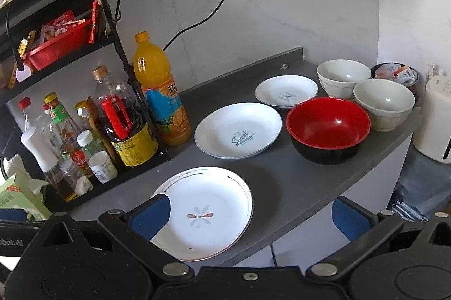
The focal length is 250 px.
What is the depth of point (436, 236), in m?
0.067
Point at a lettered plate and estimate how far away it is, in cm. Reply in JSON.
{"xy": [238, 129], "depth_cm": 62.7}
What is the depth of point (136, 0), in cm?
55.0
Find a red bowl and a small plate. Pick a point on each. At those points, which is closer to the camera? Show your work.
Red bowl: at (327, 124), depth ≈ 54.4 cm
Small plate: at (285, 91), depth ≈ 73.9 cm
Compare the depths: 54.4 < 73.9
Answer: red bowl
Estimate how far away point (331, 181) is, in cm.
46.6
